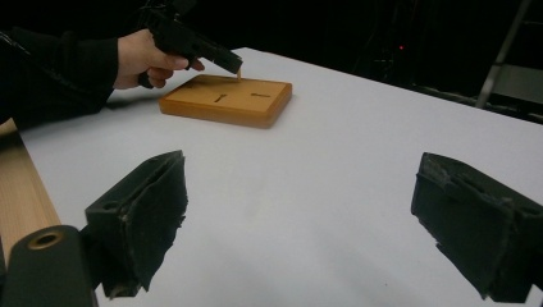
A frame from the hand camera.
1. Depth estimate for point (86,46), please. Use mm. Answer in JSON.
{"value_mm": 364}
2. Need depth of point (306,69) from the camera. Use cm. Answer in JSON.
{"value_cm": 57.1}
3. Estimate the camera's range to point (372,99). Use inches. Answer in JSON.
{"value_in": 17.5}
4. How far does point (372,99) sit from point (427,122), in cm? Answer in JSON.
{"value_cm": 9.4}
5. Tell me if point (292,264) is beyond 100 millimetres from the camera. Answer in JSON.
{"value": true}
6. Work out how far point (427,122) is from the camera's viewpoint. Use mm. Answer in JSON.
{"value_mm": 378}
